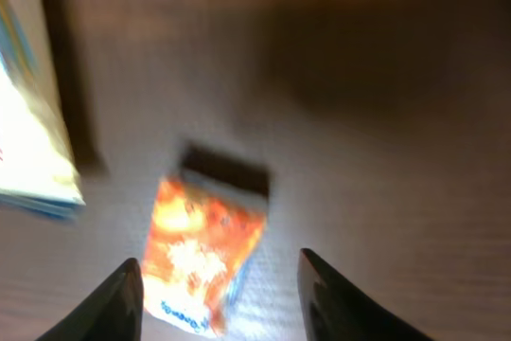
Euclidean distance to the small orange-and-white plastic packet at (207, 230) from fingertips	0.05 meters
